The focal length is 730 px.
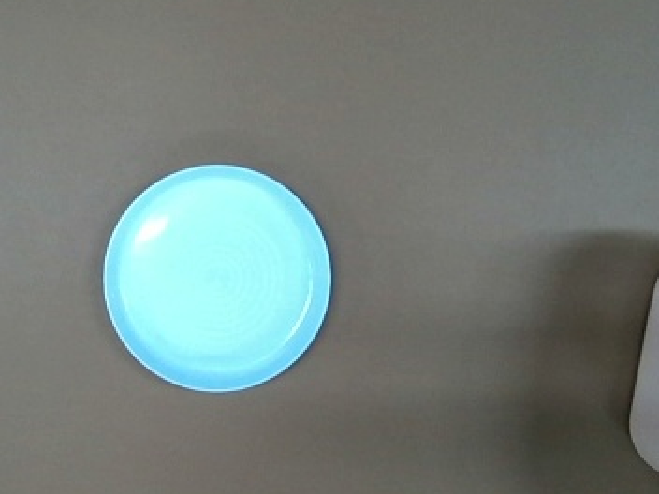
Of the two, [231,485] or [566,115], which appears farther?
[566,115]

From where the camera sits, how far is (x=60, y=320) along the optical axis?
0.584 m

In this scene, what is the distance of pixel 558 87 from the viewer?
2.118 ft

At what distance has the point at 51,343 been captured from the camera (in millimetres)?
583

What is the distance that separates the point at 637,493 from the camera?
25.75 inches

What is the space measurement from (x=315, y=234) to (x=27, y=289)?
9.64 inches

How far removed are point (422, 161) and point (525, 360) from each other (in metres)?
0.191

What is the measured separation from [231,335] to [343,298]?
100 millimetres

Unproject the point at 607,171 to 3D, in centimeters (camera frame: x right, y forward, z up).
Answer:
(23.0, 65.1, 6.2)

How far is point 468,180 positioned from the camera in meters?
0.635

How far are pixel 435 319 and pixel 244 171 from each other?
20.4 cm

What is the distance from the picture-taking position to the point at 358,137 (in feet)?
2.039

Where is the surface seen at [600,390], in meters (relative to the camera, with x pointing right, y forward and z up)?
(0.230, 0.650, -0.124)

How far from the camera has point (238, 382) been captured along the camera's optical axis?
1.933 ft

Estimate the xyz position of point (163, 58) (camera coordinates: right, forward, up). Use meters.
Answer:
(-0.137, 0.599, 0.155)

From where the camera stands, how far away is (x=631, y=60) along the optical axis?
0.654 metres

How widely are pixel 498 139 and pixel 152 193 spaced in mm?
291

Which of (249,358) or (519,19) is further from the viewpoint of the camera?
(519,19)

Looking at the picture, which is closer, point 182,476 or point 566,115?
point 182,476

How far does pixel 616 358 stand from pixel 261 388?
30.6 centimetres

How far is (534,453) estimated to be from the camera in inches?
25.25
